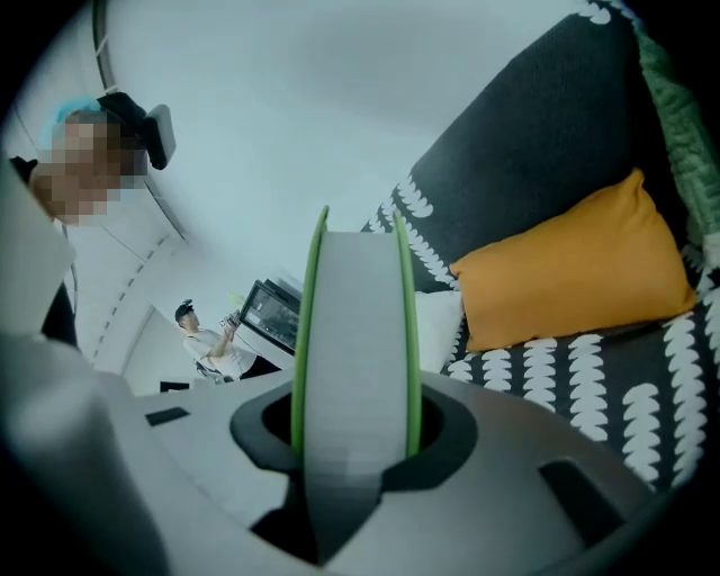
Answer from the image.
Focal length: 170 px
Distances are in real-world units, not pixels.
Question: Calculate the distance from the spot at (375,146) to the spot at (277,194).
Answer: ~17 inches

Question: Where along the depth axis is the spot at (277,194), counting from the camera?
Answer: The depth is 22 inches.

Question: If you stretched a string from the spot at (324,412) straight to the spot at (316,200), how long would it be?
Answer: It comes to 23 inches.

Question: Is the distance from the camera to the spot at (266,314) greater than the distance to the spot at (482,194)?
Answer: yes

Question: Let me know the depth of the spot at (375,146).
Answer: Around 12 inches.

